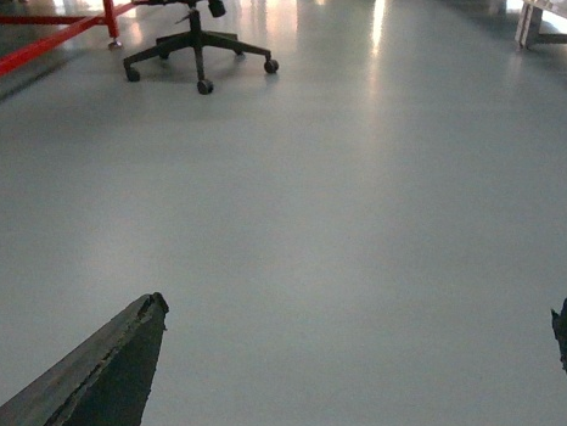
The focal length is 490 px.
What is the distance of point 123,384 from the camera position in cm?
8.7

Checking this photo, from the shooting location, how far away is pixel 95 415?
0.265 feet

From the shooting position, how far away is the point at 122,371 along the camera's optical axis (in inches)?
3.43

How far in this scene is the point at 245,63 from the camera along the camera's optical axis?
7.495 ft

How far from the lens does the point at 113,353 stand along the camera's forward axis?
0.084 metres

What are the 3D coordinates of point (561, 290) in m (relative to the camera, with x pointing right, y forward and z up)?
(0.548, 0.930, -0.153)

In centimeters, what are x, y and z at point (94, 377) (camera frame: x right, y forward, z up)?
(-3.0, 8.0, -2.6)

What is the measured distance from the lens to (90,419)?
0.079 meters

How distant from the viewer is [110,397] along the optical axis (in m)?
0.084

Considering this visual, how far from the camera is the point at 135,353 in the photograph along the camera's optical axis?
9.1cm

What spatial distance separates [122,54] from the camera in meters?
2.461

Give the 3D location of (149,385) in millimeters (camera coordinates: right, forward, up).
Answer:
(-26, 98, -34)
